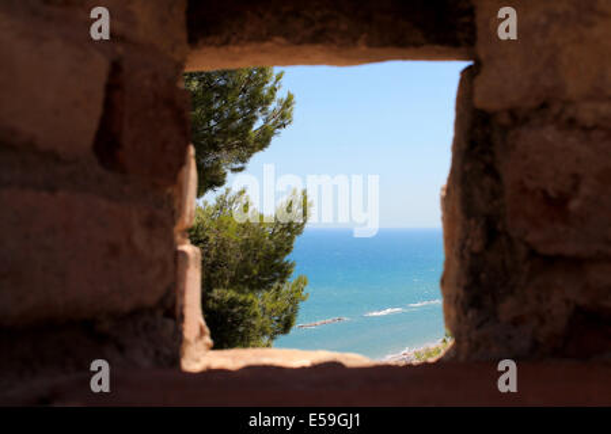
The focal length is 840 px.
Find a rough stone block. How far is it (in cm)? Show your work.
Position in the image: (144, 120)
Opposite edges: (143, 53), (145, 178)
Size in the image = √((145 - 143)² + (178 - 53)²) = 125 px
Physical size ≈ 18.0 cm
Distance = focal length × physical size / size in the image = 840 × 18.0 / 125 = 121.0 cm
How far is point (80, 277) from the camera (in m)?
1.151
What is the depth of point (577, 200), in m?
1.230
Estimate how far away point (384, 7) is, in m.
1.313
